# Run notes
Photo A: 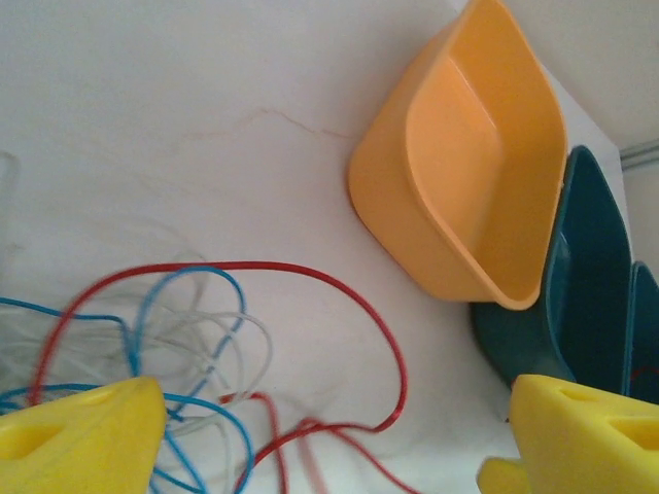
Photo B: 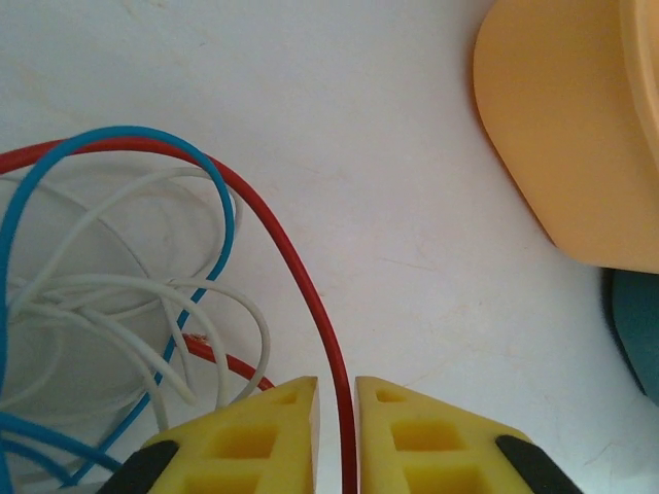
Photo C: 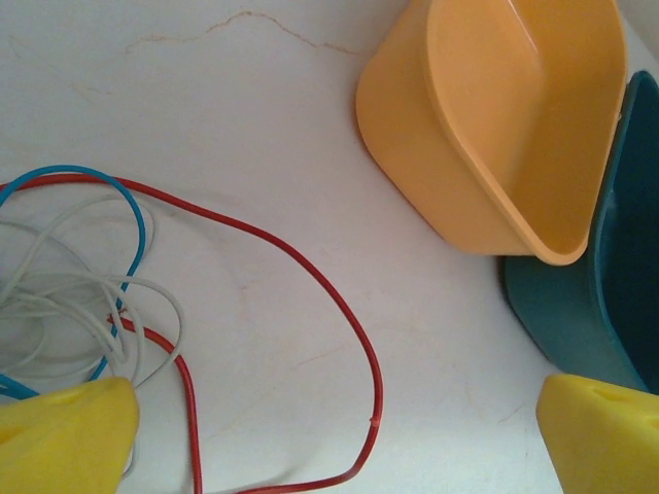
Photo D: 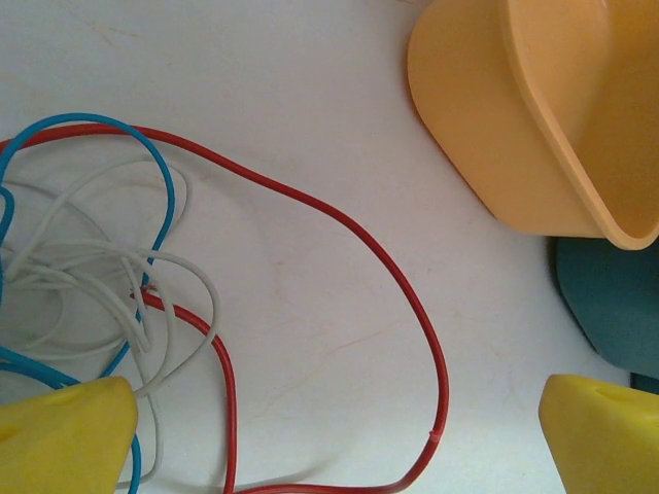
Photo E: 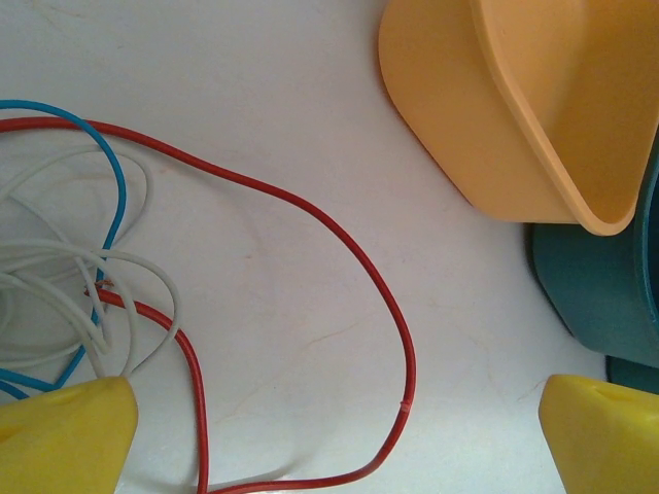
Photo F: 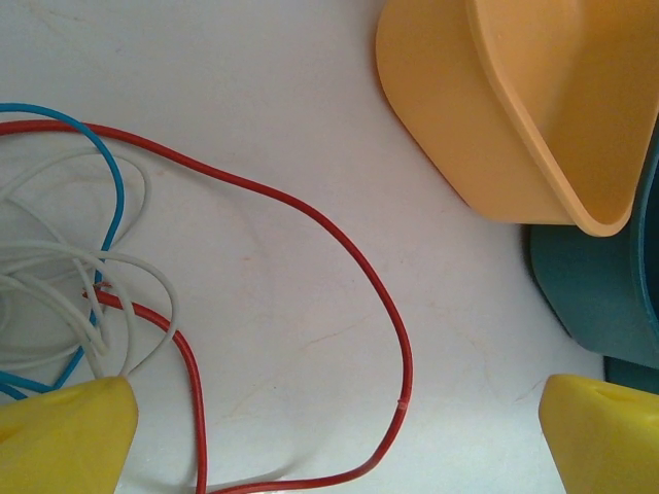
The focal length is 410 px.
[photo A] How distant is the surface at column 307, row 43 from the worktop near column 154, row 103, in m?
approximately 0.122 m
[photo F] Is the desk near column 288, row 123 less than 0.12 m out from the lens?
no
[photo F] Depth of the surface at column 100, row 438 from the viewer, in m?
approximately 0.082 m
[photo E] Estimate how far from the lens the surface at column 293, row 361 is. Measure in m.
approximately 0.162 m
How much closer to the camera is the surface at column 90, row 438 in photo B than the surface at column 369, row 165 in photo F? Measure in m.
0.093 m
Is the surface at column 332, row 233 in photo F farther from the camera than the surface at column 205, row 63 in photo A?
no
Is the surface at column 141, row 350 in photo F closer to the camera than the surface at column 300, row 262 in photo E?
yes
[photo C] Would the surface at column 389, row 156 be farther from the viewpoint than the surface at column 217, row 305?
yes
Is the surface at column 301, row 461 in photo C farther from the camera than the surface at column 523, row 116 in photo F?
yes
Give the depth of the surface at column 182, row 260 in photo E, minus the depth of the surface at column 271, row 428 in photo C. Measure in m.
-0.038 m
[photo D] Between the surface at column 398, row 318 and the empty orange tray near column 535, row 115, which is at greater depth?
the surface at column 398, row 318
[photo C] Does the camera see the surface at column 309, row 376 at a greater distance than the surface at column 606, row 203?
no
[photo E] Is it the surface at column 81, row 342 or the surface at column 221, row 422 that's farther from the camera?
the surface at column 221, row 422
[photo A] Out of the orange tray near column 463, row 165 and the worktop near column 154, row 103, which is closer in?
the worktop
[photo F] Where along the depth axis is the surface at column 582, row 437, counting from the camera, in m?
approximately 0.079 m
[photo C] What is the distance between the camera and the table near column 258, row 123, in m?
approximately 0.186 m
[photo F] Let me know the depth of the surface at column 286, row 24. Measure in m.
approximately 0.163 m
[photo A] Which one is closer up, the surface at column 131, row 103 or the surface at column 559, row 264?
the surface at column 131, row 103
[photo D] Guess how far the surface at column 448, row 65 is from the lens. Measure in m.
approximately 0.165 m
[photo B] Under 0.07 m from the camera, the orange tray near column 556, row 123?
no
